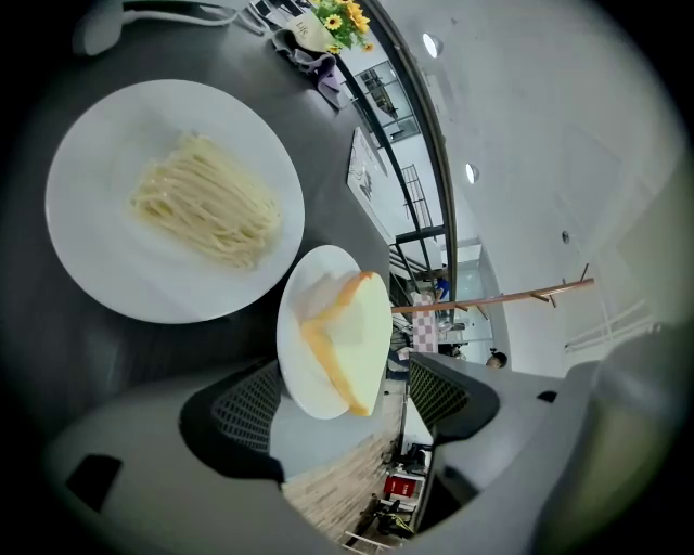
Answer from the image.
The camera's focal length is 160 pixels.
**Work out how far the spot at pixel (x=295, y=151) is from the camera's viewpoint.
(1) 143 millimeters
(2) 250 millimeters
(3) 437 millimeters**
1

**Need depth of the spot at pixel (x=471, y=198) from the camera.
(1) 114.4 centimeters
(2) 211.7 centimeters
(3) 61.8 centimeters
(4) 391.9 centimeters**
4

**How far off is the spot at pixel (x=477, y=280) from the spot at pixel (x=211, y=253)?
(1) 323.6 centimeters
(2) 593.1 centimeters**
2

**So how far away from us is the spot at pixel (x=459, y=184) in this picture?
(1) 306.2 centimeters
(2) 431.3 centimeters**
2

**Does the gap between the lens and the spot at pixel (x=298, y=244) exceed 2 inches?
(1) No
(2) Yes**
2

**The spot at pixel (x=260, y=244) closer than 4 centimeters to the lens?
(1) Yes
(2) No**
2

